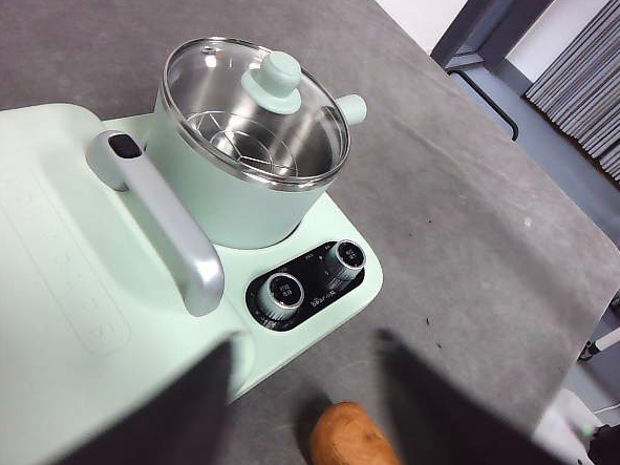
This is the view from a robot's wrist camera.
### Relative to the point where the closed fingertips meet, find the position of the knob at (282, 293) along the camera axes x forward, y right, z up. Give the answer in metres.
(0.246, -0.021, -0.018)

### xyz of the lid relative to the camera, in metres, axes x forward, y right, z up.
(0.380, -0.050, 0.100)

